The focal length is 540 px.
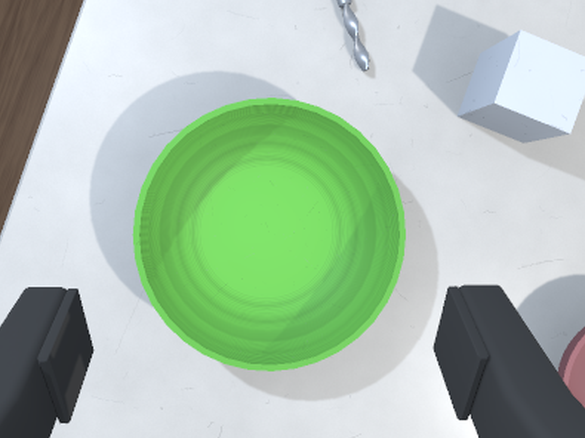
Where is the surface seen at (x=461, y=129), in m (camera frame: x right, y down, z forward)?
(0.092, -0.049, 0.300)

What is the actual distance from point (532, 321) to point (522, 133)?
0.344 feet

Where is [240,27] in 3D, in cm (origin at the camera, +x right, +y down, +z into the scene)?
(-2.7, -10.1, 28.3)

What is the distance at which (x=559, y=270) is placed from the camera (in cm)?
31.0

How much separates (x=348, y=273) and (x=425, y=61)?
123 millimetres

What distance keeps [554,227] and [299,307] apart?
0.151 metres

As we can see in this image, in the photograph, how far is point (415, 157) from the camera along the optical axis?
0.297 m

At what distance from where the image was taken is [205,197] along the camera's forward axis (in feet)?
0.910

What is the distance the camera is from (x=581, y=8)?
0.307 m

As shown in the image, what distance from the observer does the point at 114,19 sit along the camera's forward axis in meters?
0.274

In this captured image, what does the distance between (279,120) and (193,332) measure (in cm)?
11.1

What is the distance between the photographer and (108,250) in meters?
0.277

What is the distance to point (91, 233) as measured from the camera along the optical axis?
0.904ft

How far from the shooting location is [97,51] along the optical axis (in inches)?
10.76

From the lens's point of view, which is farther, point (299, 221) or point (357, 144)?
point (299, 221)

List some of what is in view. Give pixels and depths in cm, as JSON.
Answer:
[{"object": "bowl", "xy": [268, 234], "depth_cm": 28.4}, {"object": "block", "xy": [526, 88], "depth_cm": 26.1}]
